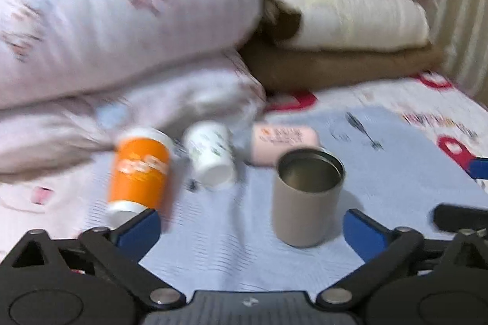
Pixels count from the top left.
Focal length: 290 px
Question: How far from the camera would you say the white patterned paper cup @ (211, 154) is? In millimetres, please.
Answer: Around 397 mm.

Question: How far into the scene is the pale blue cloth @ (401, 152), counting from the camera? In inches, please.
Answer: About 19.1 in.

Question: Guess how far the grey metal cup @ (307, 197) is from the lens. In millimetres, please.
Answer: It's roughly 276 mm from the lens.

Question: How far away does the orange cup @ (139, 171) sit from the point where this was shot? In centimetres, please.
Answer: 35.5 cm from the camera.

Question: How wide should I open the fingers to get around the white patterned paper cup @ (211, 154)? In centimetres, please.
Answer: Maybe 6.5 cm.

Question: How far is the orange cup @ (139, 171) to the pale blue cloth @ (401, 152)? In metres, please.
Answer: I'd say 0.444 m.

